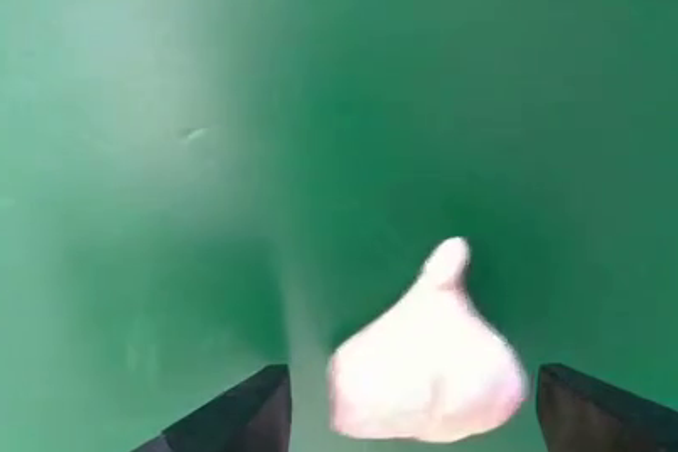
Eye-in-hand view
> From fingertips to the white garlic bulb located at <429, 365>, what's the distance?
The fingertips are 9 millimetres from the white garlic bulb located at <429, 365>.
